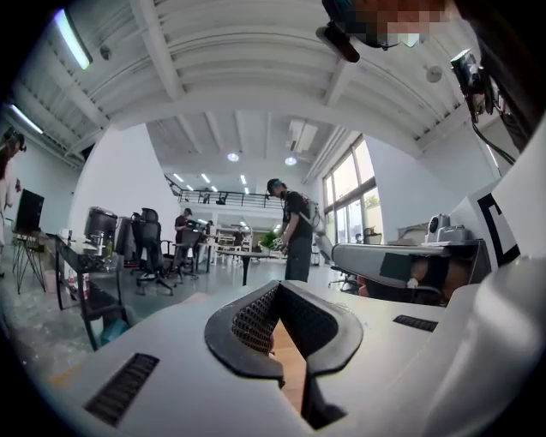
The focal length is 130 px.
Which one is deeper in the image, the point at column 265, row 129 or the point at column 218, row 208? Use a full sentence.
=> Ranking the point at column 218, row 208 and the point at column 265, row 129 by depth, the farther comes out as the point at column 218, row 208.
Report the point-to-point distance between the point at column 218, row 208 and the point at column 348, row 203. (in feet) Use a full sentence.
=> The direct distance between the point at column 218, row 208 and the point at column 348, row 203 works out to 18.5 feet.
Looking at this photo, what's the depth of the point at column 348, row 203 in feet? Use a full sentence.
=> From the viewpoint of this photo, the point at column 348, row 203 is 13.8 feet away.
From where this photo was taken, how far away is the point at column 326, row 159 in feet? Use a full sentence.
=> Relative to the camera, the point at column 326, row 159 sits at a depth of 16.5 feet.
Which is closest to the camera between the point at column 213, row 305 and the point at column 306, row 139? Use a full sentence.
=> Depth-wise, of the point at column 213, row 305 and the point at column 306, row 139, the nearer is the point at column 213, row 305.
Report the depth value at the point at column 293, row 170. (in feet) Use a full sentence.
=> The distance from the camera to the point at column 293, row 170 is 22.0 feet.
